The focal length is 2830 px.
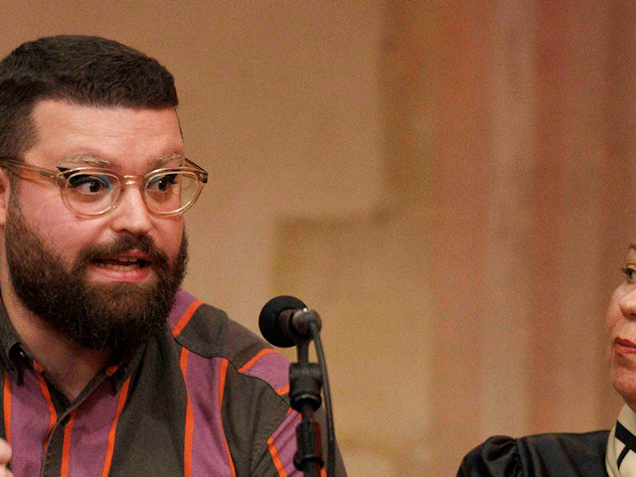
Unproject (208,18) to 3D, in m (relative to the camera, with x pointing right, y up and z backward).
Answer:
(-0.33, 0.66, -8.53)

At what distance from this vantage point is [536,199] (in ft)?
29.3

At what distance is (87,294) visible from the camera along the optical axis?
4622 millimetres

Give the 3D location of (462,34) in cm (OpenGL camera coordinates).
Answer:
(45, 63, -884)

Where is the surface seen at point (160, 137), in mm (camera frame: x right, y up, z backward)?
(-260, 167, -4679)

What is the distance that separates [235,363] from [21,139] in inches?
25.6

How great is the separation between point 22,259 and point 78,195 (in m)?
0.22

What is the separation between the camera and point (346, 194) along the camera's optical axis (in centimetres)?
881

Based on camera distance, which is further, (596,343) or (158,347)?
(596,343)

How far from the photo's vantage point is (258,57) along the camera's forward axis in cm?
865

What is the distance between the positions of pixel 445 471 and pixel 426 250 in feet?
2.27

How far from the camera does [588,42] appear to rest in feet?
29.6

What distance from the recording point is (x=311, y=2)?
875 centimetres

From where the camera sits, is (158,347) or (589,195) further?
(589,195)

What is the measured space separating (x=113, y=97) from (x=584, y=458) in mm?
1106

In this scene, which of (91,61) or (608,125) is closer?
(91,61)

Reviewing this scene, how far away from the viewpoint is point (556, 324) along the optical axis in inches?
357

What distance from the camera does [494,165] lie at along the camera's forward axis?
8.88 metres

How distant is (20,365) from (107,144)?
1.62 feet

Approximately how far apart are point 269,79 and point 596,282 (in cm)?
129

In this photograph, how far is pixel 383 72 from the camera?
8847 mm
